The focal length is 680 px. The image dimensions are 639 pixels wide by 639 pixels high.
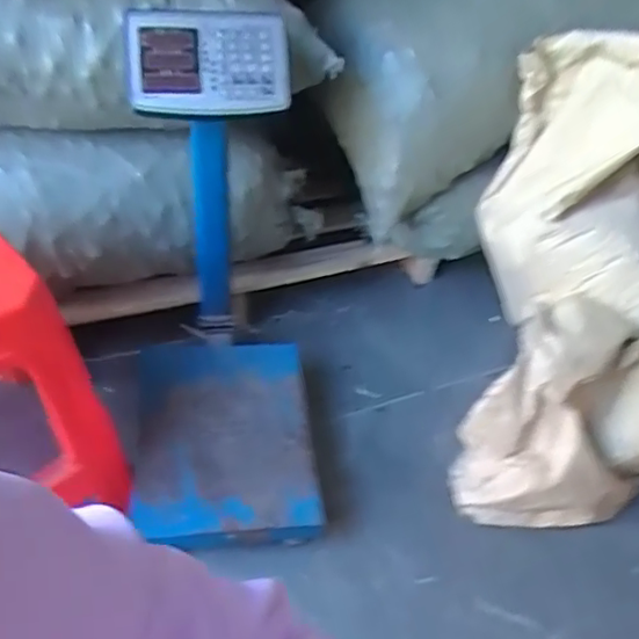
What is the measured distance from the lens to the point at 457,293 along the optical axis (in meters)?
1.792

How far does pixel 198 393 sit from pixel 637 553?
85.8 centimetres

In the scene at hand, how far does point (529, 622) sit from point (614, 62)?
3.268ft

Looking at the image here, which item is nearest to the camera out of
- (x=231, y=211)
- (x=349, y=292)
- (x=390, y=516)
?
(x=390, y=516)

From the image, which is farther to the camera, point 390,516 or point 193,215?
point 193,215

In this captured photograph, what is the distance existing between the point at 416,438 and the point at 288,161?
73.6 cm

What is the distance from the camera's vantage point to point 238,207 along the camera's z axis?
137.9 cm

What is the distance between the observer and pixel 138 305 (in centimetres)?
147.8

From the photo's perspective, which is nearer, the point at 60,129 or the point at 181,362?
the point at 60,129

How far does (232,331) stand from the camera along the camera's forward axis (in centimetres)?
148.5

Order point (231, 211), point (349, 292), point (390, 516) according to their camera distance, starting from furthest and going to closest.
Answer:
point (349, 292) > point (231, 211) > point (390, 516)

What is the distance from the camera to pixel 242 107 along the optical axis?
1.121 meters

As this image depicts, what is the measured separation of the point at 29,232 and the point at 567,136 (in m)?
1.046

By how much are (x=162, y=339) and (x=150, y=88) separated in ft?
2.041

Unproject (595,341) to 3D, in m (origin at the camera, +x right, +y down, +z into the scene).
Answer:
(0.483, 0.039, 1.188)

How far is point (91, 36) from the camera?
44.42 inches

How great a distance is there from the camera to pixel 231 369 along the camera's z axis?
1414 mm

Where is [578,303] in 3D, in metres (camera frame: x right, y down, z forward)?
(0.479, -0.030, 1.256)

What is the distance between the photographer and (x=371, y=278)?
1.803m

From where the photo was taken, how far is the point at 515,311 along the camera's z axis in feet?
4.775

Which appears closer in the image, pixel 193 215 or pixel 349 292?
pixel 193 215

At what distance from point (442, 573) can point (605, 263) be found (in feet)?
2.147

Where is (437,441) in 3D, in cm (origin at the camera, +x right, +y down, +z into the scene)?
(24.5, 25.2, 140.8)
